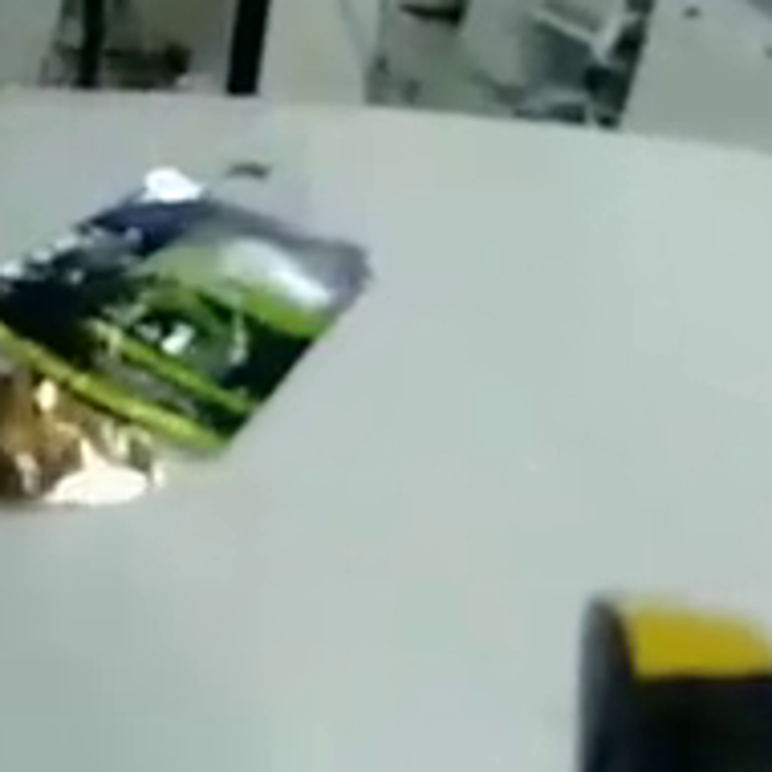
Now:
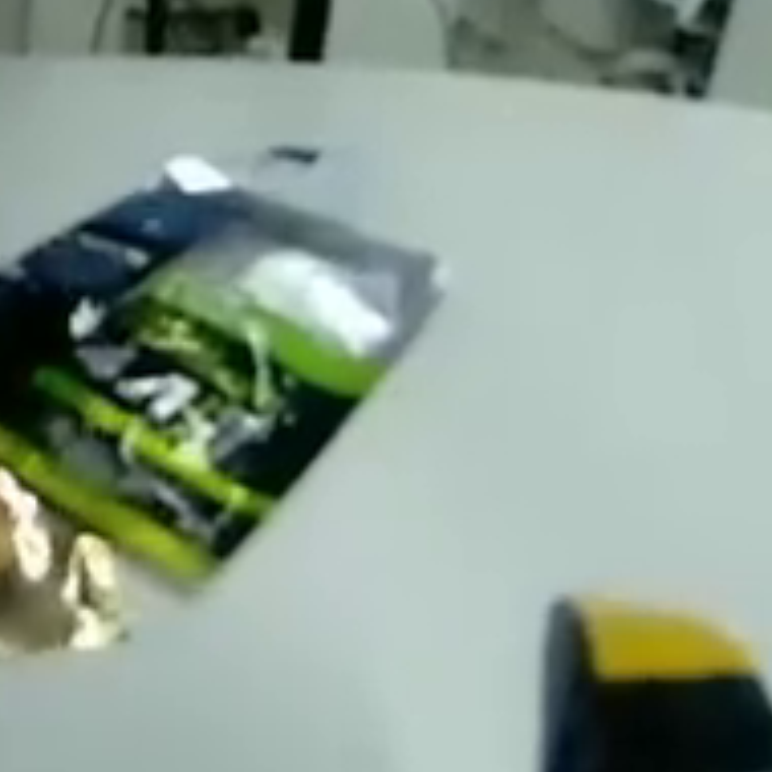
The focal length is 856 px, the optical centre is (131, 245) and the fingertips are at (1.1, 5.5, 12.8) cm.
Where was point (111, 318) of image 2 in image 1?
[124, 286]
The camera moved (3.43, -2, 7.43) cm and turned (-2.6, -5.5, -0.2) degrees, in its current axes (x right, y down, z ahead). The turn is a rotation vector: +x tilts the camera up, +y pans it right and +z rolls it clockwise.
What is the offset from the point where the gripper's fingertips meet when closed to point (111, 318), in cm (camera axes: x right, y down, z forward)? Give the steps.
In image 1: (124, 286)
Lens distortion: small
With the camera's turn undone = (124, 286) rotated by (2.6, 5.5, 0.2) degrees = (206, 247)
Shift in x = 206 - 111 = 95 px
Pixels from centre = 206 - 131 = 75 px
Depth = (focal length * move right - pixels from centre * move ahead) / shift = (856 * 3.43 - 75 * 7.43) / 95 = (2936.08 - 557.25) / 95 = 2378.83 / 95 = 25.0 cm
Right of the camera = (x - centre x) * depth / focal length = (111 - 131) * 25.0 / 856 = -0.6 cm
Down from the camera = (y - centre y) * depth / focal length = (318 - 245) * 25.0 / 856 = 2.1 cm
Offset = (right, down, depth) - fingertips = (-0.6, 2.1, 25.0) - (1.1, 5.5, 12.8) = (-1.7, -3.4, 12.2) cm
Would the fingertips close on that exact spot? no
